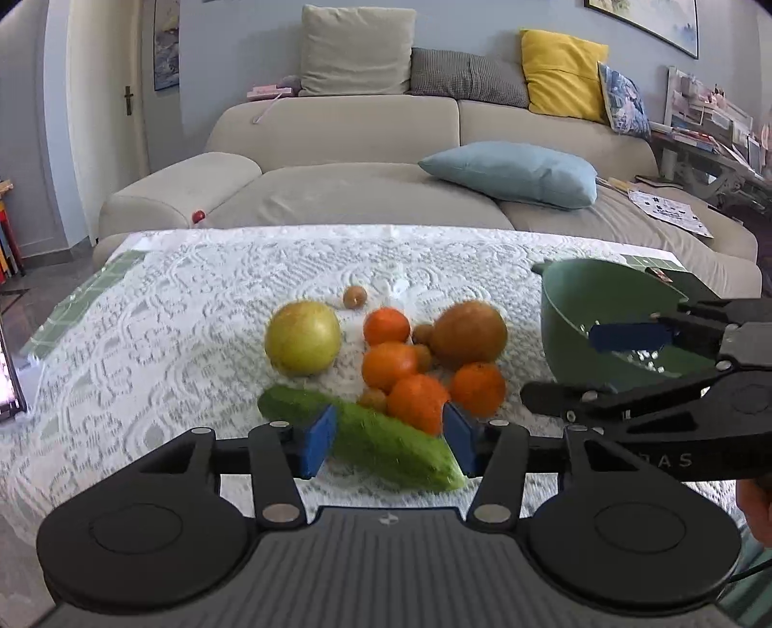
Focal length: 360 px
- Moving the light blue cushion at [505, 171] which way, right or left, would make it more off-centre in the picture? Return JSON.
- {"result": "right"}
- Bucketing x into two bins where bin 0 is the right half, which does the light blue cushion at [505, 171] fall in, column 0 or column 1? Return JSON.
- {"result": "column 0"}
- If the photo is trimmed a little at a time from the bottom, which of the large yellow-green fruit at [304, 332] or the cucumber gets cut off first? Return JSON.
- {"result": "the cucumber"}
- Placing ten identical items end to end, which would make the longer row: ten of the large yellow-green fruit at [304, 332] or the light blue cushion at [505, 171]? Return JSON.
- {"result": "the light blue cushion"}
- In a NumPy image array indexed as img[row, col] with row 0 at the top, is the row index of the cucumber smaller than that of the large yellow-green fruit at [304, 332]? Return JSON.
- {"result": "no"}
